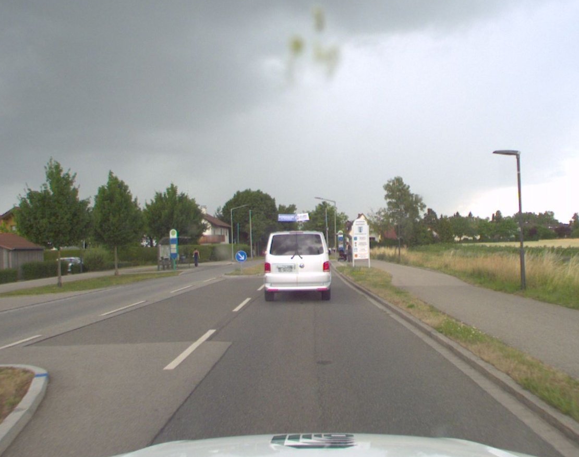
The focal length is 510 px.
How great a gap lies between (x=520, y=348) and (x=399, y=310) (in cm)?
392

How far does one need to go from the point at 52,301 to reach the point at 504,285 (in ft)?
48.7

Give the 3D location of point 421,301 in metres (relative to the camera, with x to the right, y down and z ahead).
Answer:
(3.34, 1.83, 12.64)

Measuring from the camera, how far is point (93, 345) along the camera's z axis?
8.07 metres

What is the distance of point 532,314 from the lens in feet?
34.0

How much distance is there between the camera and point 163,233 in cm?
4275

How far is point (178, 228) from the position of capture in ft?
140

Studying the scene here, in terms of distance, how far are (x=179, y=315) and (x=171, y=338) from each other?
3.25 meters

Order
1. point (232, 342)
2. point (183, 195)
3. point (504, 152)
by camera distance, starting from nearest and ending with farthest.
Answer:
point (232, 342)
point (504, 152)
point (183, 195)

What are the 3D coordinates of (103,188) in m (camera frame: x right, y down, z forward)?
(-11.92, -2.49, 33.09)

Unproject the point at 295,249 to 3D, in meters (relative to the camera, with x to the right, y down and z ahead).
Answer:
(0.17, 0.56, 13.41)

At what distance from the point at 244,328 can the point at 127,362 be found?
307 centimetres

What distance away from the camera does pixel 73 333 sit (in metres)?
9.38

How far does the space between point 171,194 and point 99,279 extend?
12783mm

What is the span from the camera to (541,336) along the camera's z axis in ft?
25.8

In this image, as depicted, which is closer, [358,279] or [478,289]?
[478,289]

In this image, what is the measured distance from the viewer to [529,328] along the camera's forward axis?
865 centimetres

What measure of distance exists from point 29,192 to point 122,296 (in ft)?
39.5

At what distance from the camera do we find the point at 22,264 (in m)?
33.9

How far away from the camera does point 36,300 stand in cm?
1762

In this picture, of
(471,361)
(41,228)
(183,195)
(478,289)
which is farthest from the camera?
(183,195)

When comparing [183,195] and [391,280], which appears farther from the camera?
[183,195]

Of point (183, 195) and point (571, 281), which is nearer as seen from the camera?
point (571, 281)
